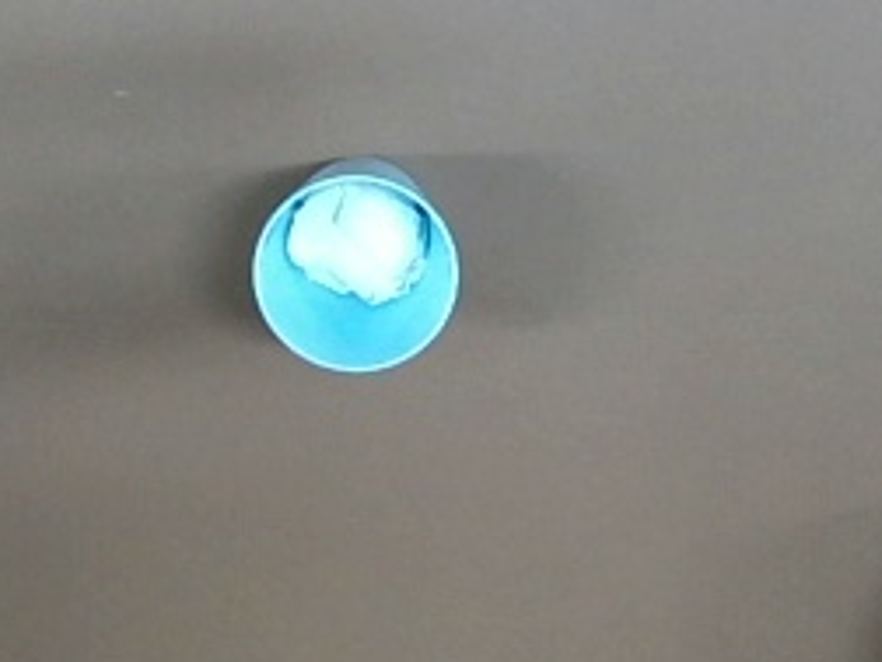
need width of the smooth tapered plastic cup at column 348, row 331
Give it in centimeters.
8.3 centimeters.
